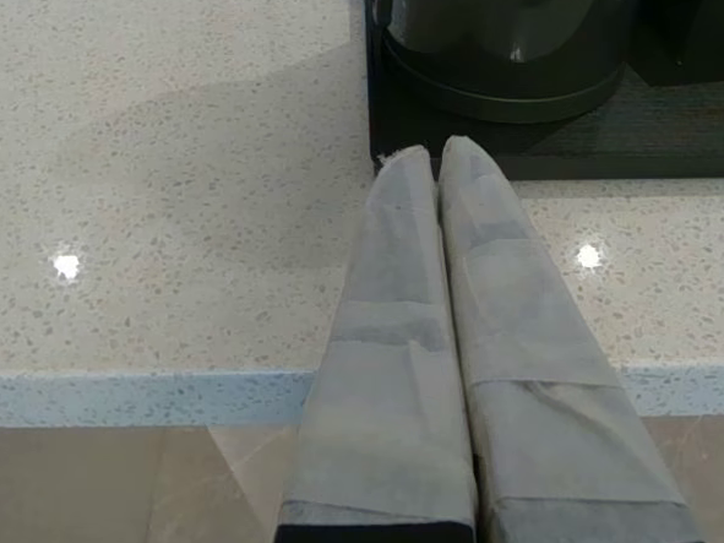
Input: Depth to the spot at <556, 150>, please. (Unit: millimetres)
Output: 421 mm
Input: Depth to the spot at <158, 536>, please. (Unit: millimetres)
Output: 1218 mm
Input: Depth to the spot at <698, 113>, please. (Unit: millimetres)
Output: 445 mm
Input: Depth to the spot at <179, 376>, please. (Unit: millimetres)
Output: 327 mm
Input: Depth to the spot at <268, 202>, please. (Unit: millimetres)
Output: 395 mm
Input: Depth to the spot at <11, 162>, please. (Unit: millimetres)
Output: 418 mm
